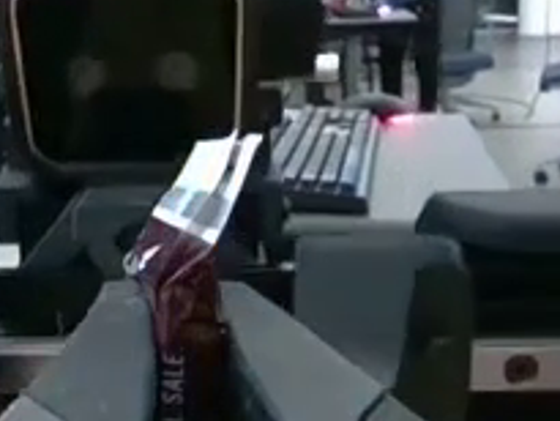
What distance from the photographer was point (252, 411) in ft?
0.28

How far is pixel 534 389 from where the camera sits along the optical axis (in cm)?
17.5

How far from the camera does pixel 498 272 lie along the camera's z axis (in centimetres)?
16.9

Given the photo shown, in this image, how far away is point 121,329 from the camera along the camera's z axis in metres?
0.09

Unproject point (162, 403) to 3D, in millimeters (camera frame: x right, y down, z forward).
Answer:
(-12, 20, 91)

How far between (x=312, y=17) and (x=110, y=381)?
0.11m

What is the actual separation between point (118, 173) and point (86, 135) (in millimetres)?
11

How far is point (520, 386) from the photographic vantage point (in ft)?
0.57

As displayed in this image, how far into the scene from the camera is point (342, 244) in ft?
0.50

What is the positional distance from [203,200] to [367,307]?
0.05m

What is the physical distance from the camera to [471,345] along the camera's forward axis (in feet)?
0.51

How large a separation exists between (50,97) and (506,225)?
86mm

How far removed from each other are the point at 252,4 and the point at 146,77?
0.082 feet

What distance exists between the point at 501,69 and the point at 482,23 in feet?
1.32

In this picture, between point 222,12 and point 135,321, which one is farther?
point 222,12

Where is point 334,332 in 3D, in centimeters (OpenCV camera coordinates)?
(0.8, 2.0, 14.9)

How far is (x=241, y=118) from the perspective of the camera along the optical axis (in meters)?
0.18

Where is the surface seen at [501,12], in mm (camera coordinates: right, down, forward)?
(1274, -1187, 5582)

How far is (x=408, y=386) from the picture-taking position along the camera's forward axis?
153 mm
